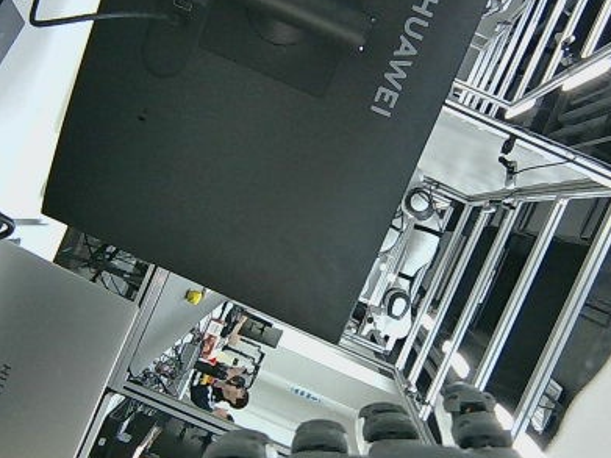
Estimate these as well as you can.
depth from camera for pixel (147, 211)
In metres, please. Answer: roughly 0.679 m
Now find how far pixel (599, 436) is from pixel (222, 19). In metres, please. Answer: roughly 0.593 m
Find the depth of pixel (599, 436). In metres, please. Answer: roughly 0.092 m
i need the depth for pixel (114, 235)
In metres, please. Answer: roughly 0.692 m
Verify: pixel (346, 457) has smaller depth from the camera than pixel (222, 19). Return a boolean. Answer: true
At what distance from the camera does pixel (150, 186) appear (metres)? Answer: roughly 0.674 m
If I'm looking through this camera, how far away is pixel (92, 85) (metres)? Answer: roughly 0.666 m
